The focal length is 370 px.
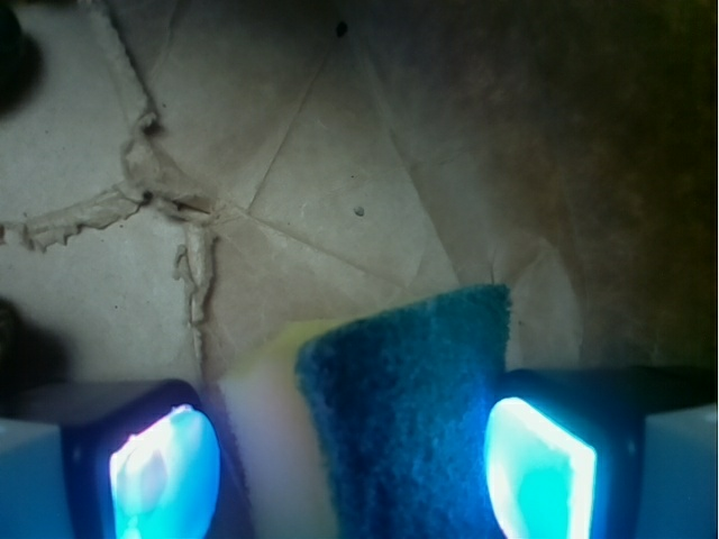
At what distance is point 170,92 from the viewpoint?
77 mm

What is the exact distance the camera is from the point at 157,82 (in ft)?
0.252

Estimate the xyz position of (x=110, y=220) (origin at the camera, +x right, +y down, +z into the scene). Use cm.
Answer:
(-4.6, -1.1, 7.2)

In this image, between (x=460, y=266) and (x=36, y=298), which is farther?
(x=460, y=266)

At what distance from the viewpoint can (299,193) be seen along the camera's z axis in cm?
8.3

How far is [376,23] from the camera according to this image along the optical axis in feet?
0.291

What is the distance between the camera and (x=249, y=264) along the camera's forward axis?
0.255 ft

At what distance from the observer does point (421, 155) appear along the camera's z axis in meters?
0.090

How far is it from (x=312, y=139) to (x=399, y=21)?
36 millimetres

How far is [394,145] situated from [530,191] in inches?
1.33

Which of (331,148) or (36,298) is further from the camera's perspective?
(331,148)

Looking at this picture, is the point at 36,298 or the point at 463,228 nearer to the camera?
the point at 36,298

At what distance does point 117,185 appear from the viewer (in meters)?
0.073

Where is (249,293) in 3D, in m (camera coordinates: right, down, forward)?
(-0.019, 0.004, 0.077)

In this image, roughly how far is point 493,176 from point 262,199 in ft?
0.171

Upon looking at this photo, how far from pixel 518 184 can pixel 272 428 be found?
7.2cm

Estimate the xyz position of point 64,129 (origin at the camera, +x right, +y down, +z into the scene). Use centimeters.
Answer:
(-5.8, -3.0, 7.2)

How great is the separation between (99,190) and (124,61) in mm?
31

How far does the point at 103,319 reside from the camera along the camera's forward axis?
0.226 feet

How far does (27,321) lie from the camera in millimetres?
65

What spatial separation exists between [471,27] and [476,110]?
0.72 inches
